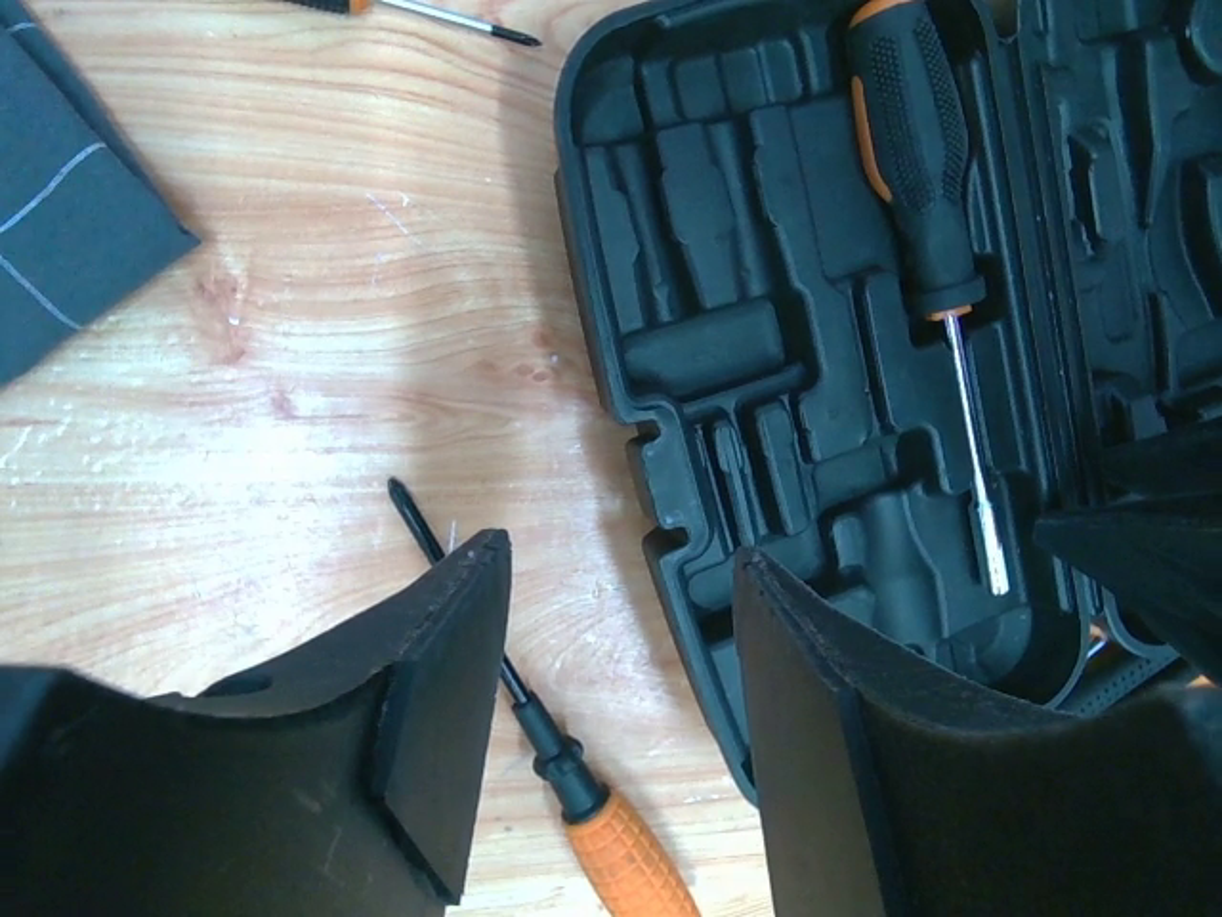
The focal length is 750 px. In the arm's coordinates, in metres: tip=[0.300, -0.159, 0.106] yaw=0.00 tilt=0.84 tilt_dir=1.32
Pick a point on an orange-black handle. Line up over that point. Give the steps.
Orange-black handle: at (634, 877)
Spot straight below the gripper: (544, 501)
Offset right in the picture ≈ 0.028 m
Offset up in the picture ≈ -0.122 m
Picture right, in the arm's axes = (cos(yaw), sin(yaw)) = (cos(0.00), sin(0.00)) = (1.000, 0.000)
Picture up, in the arm's axes = (-sin(yaw), cos(yaw)) = (0.000, 1.000)
Move = offset right × picture right + offset up × picture up = 0.028 × (1.000, 0.000) + (-0.122) × (0.000, 1.000) = (0.028, -0.122) m
Target = tip + move = (0.300, -0.159) + (0.028, -0.122) = (0.328, -0.281) m
Length of the move = √(0.028² + (-0.122)²) = 0.125 m
Lined up to begin with (within 0.02 m)? 0.125 ≥ 0.02, so no
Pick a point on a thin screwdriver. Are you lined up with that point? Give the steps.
Thin screwdriver: at (905, 100)
Spot straight below the gripper: (544, 501)
Offset right in the picture ≈ 0.101 m
Offset up in the picture ≈ 0.125 m
Picture right, in the arm's axes = (cos(yaw), sin(yaw)) = (cos(0.00), sin(0.00)) = (1.000, 0.000)
Picture up, in the arm's axes = (-sin(yaw), cos(yaw)) = (0.000, 1.000)
Move = offset right × picture right + offset up × picture up = 0.101 × (1.000, 0.000) + 0.125 × (0.000, 1.000) = (0.101, 0.125) m
Target = tip + move = (0.300, -0.159) + (0.101, 0.125) = (0.401, -0.034) m
Length of the move = √(0.101² + 0.125²) = 0.161 m
Lined up (within 0.02 m)? 0.161 ≥ 0.02, so no
